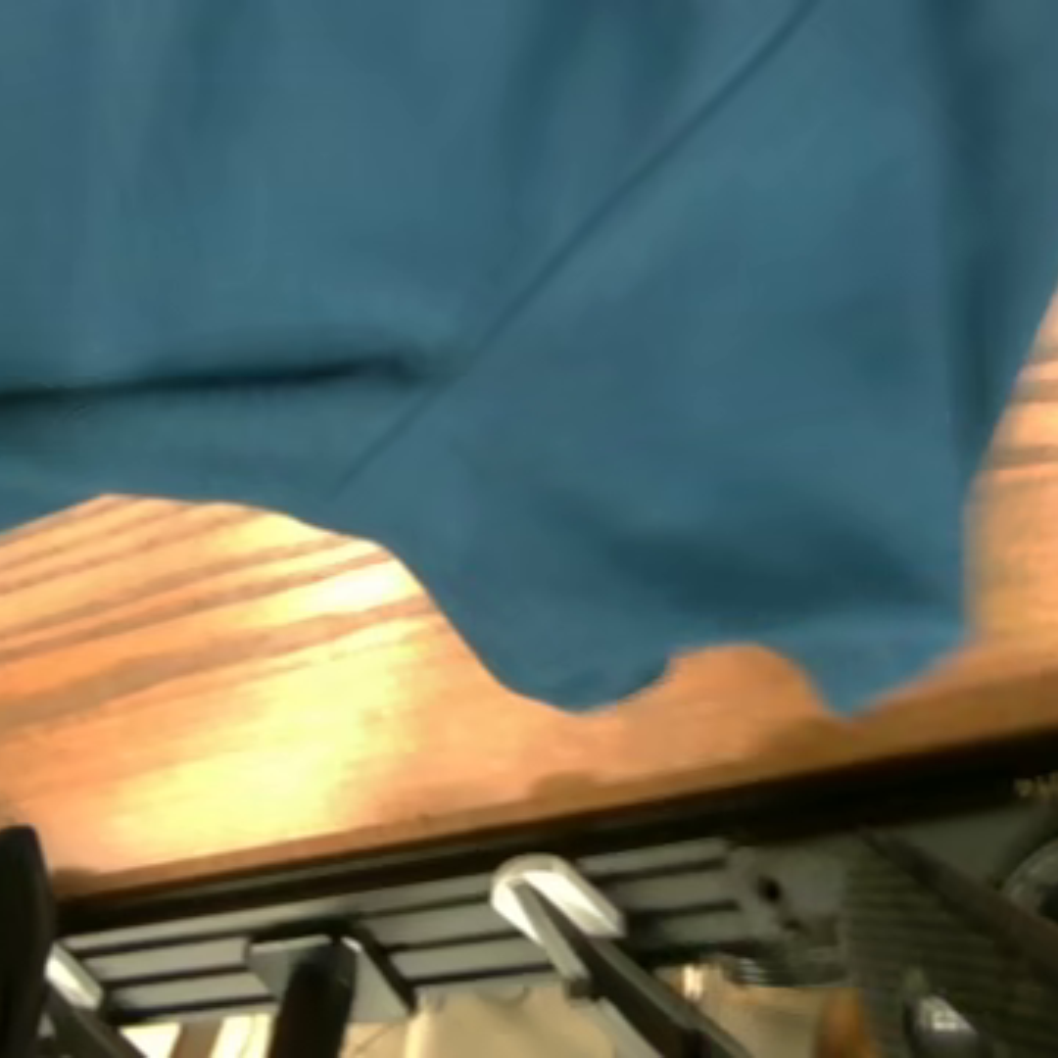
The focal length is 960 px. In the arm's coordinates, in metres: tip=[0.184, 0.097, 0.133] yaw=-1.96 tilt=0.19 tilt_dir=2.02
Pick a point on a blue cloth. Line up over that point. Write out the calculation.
Blue cloth: pixel (545, 289)
Going straight down, the gripper lands at: (546, 362)
Offset right in the picture ~ -0.001 m
Offset up in the picture ~ 0.016 m
Picture right, in the arm's axes = (cos(yaw), sin(yaw)) = (cos(-1.96), sin(-1.96)) = (-0.379, -0.925)
Picture up, in the arm's axes = (-sin(yaw), cos(yaw)) = (0.925, -0.379)
Move = offset right * picture right + offset up * picture up = -0.001 * (-0.379, -0.925) + 0.016 * (0.925, -0.379) = (0.015, -0.005) m
New position = tip + move = (0.184, 0.097) + (0.015, -0.005) = (0.199, 0.092) m
Distance to move = sqrt(0.015**2 + (-0.005)**2) = 0.016 m
Lined up to begin with (within 0.02 m)? 0.016 < 0.02, so yes
